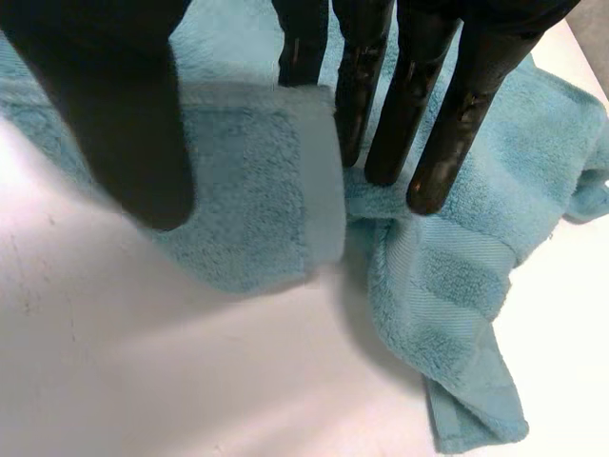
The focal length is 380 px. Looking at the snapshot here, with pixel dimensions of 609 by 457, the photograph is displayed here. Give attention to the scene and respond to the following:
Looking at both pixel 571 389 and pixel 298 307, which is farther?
pixel 571 389

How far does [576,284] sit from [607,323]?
4.7 centimetres

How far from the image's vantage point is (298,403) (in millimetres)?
204

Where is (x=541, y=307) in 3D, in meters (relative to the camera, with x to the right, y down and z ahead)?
(0.200, 0.069, 0.309)

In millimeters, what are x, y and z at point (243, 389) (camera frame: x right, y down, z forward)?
(-30, 86, 196)

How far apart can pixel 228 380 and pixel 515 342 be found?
0.725 feet

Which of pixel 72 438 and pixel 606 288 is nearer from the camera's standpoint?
pixel 72 438

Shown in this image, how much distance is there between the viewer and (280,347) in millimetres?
207

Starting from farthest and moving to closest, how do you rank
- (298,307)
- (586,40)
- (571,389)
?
(586,40)
(571,389)
(298,307)

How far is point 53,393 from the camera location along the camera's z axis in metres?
0.17

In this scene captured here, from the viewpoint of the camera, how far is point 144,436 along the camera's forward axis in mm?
175

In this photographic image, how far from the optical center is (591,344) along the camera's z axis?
0.32 meters

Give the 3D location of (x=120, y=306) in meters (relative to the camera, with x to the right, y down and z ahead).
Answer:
(-0.090, 0.040, 0.185)

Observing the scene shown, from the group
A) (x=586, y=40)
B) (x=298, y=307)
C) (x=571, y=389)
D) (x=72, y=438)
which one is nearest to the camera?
(x=72, y=438)

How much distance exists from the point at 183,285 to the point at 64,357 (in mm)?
62

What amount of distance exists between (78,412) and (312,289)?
129 mm

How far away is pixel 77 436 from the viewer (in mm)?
167

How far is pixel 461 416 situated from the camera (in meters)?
0.22

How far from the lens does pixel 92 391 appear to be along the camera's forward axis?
0.568 feet

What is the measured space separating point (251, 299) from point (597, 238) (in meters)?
0.35

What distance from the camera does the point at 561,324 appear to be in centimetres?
31.4

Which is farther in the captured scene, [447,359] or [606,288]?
[606,288]

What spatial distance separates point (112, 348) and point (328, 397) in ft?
0.38
